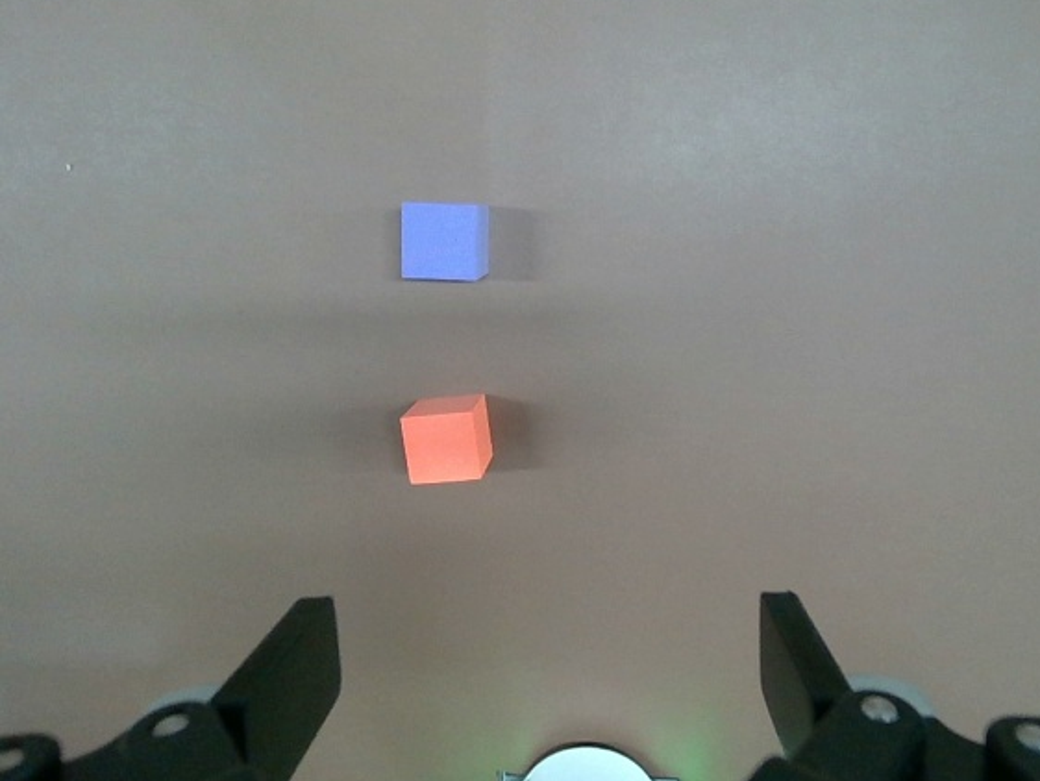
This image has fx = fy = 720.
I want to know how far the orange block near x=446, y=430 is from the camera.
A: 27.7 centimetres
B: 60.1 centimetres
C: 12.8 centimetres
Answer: B: 60.1 centimetres
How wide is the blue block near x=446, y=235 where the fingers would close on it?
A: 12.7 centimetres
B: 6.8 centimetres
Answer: B: 6.8 centimetres
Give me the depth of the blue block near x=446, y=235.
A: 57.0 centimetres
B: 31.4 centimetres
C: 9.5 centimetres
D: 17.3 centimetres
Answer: A: 57.0 centimetres
